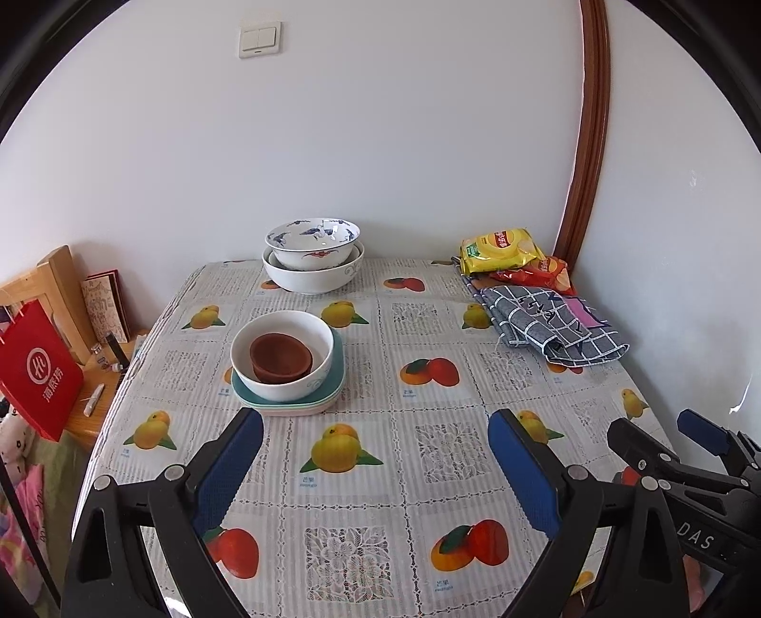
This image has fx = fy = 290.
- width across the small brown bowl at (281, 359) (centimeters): 7.1
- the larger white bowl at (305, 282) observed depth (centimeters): 48.1
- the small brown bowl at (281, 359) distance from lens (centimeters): 33.0
